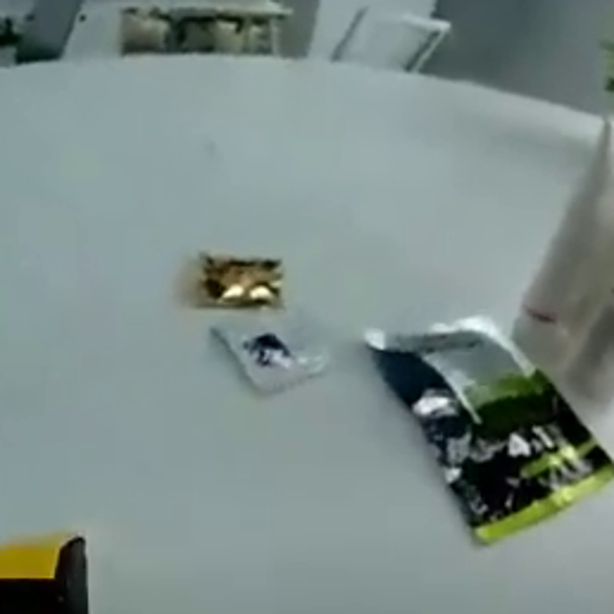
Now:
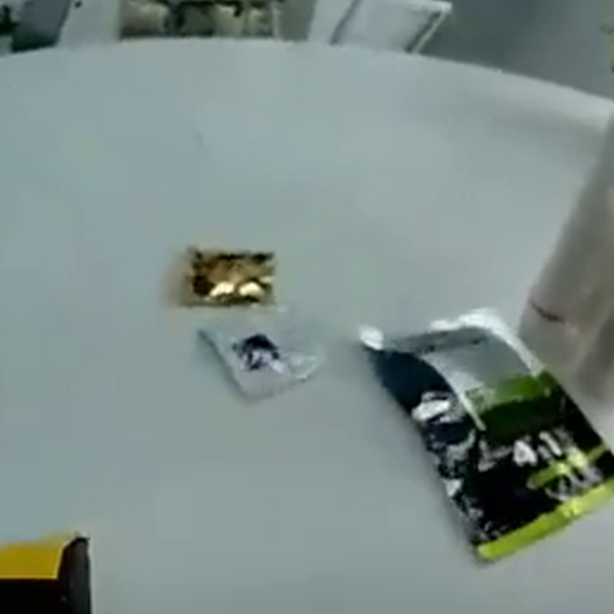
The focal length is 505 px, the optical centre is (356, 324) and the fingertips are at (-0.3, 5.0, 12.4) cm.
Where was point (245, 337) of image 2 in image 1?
[256, 336]
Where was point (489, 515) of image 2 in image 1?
[485, 500]
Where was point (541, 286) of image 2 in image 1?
[533, 292]
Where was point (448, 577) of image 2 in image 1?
[445, 563]
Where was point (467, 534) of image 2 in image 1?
[465, 517]
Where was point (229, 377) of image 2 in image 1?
[241, 372]
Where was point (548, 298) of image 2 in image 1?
[540, 302]
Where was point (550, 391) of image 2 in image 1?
[543, 389]
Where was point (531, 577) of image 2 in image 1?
[525, 561]
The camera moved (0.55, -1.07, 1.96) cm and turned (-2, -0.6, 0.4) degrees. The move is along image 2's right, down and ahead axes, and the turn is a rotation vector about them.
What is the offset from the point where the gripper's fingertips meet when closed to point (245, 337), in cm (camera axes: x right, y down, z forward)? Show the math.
Same point in image 1: (256, 336)
Lens distortion: small
With the camera's turn undone = (256, 336) rotated by (2, 0.6, -0.4) degrees = (262, 319)
Shift in y = 319 - 337 = -18 px
Pixels from centre = 319 - 324 = -5 px
Depth = (focal length * move down - pixels from centre * move ahead) / shift = (505 * (-1.07) - (-5) * 1.96) / (-18) = (-540.35 - (-9.8)) / (-18) = -530.55 / (-18) = 29.5 cm
Right of the camera = (x - centre x) * depth / focal length = (245 - 356) * 29.5 / 505 = -6.5 cm
Down from the camera = (y - centre y) * depth / focal length = (337 - 324) * 29.5 / 505 = 0.8 cm
Offset = (right, down, depth) - fingertips = (-6.5, 0.8, 29.5) - (-0.3, 5.0, 12.4) = (-6.2, -4.2, 17.1) cm
Would the fingertips close on that exact spot? no
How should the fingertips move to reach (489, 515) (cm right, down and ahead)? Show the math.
Same point in image 1: (485, 500)
Lens distortion: large, but it mostly cancels out here
With the camera's turn undone = (485, 500) rotated by (2, 0.6, -0.4) degrees = (490, 480)
Shift in y = 480 - 515 = -35 px
Pixels from centre = 480 - 324 = 156 px
Depth = (focal length * move down - pixels from centre * move ahead) / shift = (505 * (-1.07) - 156 * 1.96) / (-35) = (-540.35 - 305.76) / (-35) = -846.11 / (-35) = 24.2 cm
Right of the camera ≈ 6.9 cm
Down from the camera ≈ 9.9 cm
Offset = (right, down, depth) - fingertips = (6.9, 9.9, 24.2) - (-0.3, 5.0, 12.4) = (7.2, 4.9, 11.8) cm
Would the fingertips close on that exact spot? no
